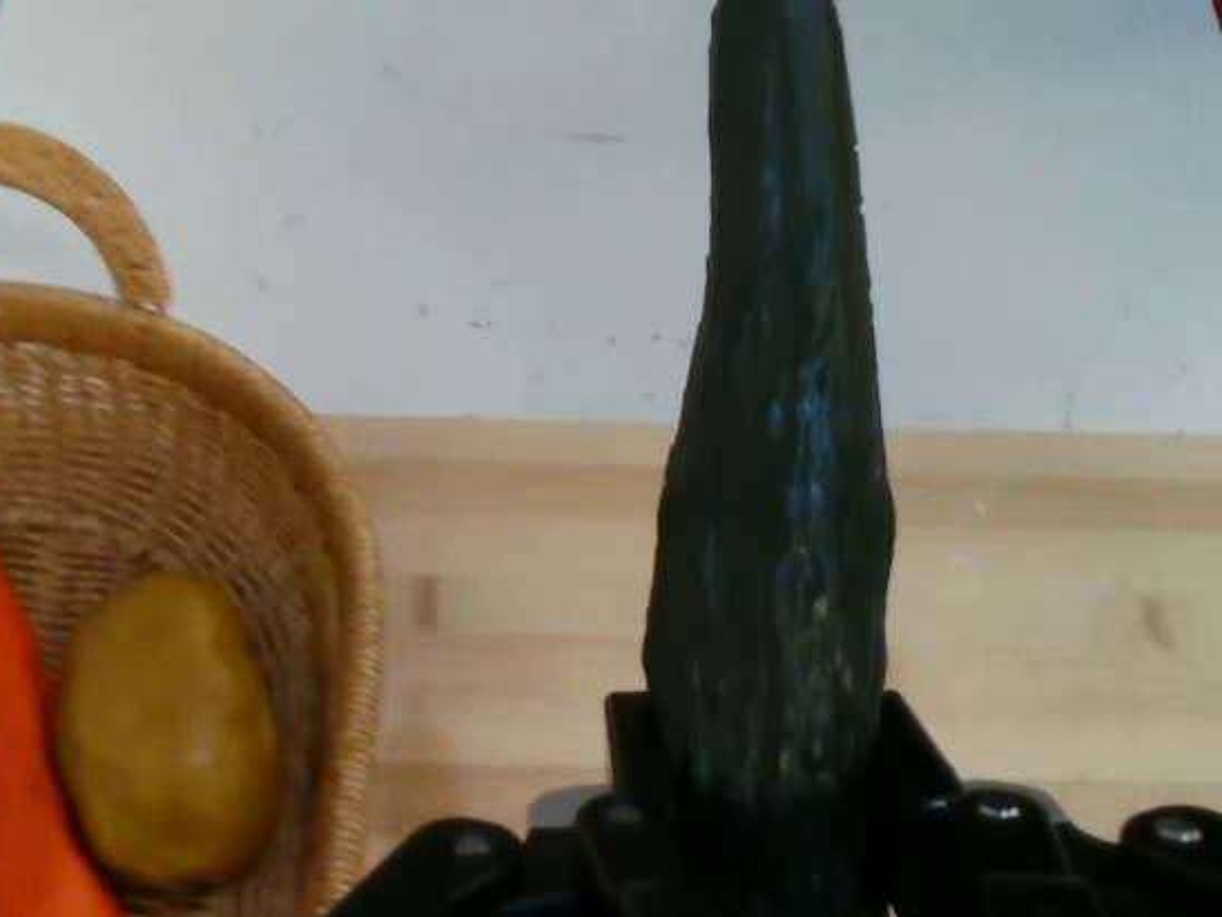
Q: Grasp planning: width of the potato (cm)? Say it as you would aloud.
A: six centimetres
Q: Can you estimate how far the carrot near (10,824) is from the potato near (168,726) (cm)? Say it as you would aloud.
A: five centimetres
